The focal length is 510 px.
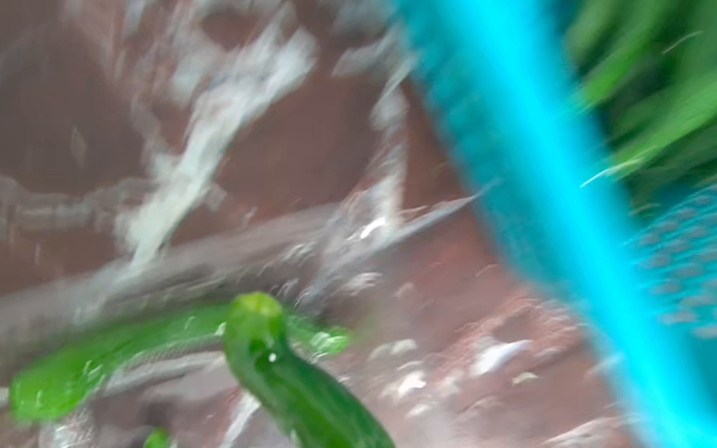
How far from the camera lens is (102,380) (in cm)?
17.2

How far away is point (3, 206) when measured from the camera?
173 millimetres

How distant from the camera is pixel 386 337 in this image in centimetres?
19.7

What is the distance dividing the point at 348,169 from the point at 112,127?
82 mm

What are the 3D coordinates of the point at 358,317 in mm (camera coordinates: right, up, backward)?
(0, -34, -195)

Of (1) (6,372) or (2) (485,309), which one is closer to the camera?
(1) (6,372)

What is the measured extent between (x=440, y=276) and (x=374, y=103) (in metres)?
0.07

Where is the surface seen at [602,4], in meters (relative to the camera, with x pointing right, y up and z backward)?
(0.097, 0.080, -0.202)

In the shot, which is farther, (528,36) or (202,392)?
(202,392)

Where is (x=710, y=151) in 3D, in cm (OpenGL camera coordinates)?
(14.5, 2.8, -20.5)

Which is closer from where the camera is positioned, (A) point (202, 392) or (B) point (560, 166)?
(B) point (560, 166)

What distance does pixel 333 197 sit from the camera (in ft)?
0.64

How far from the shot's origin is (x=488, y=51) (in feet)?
0.35

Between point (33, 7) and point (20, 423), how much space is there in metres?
0.13

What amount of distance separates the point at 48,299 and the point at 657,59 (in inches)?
9.49

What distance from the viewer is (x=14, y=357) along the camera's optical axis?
170mm

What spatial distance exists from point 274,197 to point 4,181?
8.6 centimetres

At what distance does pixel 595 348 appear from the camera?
21.6cm

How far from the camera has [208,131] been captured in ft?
0.62

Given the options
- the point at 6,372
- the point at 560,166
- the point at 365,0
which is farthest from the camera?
the point at 365,0

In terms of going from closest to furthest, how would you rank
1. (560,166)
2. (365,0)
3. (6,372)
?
(560,166) < (6,372) < (365,0)

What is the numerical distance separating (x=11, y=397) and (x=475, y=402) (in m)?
0.17

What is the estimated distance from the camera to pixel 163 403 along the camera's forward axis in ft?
0.58
